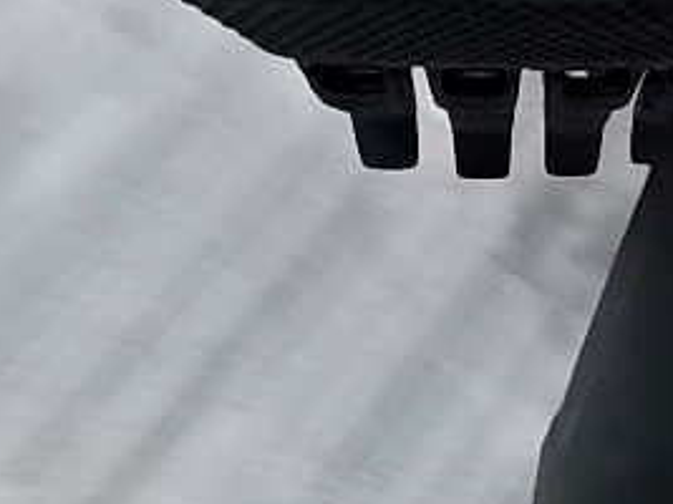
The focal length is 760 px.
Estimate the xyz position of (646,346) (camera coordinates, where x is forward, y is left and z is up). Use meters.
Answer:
(0.054, -0.023, -0.007)

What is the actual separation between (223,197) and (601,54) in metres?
0.643

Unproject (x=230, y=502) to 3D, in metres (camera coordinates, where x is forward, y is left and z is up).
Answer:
(0.620, 0.076, -0.191)

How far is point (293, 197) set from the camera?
2.244 feet

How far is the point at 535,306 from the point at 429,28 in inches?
22.36

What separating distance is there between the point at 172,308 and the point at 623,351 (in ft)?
2.097

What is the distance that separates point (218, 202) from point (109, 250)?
0.095 m

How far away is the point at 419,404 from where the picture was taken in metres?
0.608

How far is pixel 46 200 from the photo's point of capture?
73.0cm

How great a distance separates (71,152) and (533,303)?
42.1 cm

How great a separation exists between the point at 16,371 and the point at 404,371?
309 millimetres

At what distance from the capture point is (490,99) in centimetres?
13.4

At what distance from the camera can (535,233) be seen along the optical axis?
0.625 metres

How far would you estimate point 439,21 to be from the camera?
0.205ft

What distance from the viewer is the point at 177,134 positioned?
2.382 ft

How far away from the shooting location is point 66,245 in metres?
0.714

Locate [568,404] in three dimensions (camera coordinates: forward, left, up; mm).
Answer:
(71, -22, -15)

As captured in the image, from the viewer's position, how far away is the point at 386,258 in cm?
65.0
